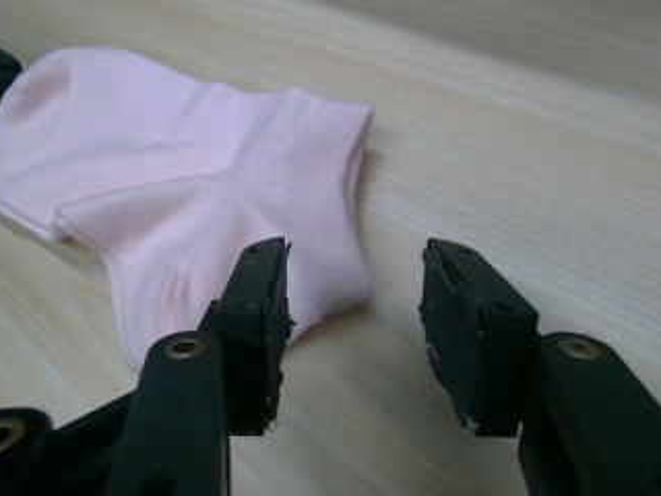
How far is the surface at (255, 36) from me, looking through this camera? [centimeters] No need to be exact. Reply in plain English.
The depth of the surface at (255, 36) is 19 centimeters.
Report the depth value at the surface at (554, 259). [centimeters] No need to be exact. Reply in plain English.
The z-distance from the camera to the surface at (554, 259) is 12 centimeters.
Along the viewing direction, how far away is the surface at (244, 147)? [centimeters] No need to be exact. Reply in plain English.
The surface at (244, 147) sits 15 centimeters from the camera.
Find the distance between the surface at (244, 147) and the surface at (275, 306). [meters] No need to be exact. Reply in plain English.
As the crow flies, the surface at (244, 147) to the surface at (275, 306) is 0.08 meters.
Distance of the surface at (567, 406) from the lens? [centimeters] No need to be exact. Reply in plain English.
The distance between the lens and the surface at (567, 406) is 6 centimeters.
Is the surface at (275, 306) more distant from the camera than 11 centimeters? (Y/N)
N.
